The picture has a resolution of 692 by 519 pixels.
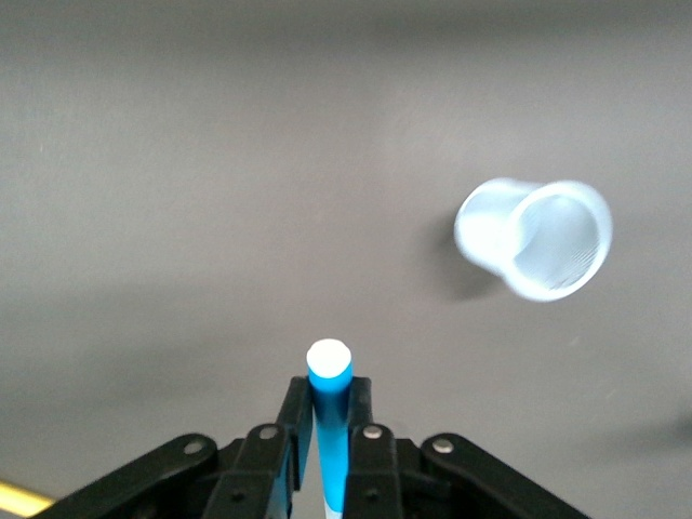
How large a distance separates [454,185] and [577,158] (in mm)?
130

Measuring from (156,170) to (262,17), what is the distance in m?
0.159

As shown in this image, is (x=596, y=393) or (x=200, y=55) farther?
(x=596, y=393)

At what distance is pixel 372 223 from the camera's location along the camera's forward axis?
0.399 metres

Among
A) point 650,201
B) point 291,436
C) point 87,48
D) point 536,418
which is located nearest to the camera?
point 291,436

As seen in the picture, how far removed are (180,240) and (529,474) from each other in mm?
461

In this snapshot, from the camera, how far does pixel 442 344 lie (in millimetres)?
433

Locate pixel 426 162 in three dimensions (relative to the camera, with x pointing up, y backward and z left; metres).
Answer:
(0.093, -0.394, -0.073)

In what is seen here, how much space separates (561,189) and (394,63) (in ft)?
0.600

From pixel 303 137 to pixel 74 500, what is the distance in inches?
12.94

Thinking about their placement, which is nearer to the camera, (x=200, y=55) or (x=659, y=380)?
(x=200, y=55)

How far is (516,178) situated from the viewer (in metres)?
0.409

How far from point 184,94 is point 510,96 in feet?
0.973

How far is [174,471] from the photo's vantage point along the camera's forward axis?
101mm

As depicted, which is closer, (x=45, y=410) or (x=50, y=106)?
(x=50, y=106)

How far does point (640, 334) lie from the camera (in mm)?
464

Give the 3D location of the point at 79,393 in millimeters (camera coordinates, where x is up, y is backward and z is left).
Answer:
(-125, -393, 255)

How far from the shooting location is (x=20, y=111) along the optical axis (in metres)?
0.342

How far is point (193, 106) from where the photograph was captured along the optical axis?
1.178ft

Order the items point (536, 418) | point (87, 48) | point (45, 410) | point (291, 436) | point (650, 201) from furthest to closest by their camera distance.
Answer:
point (536, 418) > point (650, 201) > point (45, 410) > point (87, 48) > point (291, 436)

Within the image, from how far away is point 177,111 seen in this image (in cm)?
35.8

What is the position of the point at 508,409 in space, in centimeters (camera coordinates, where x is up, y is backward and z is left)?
(-16.4, -46.0, -17.7)

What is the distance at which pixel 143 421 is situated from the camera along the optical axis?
407 millimetres
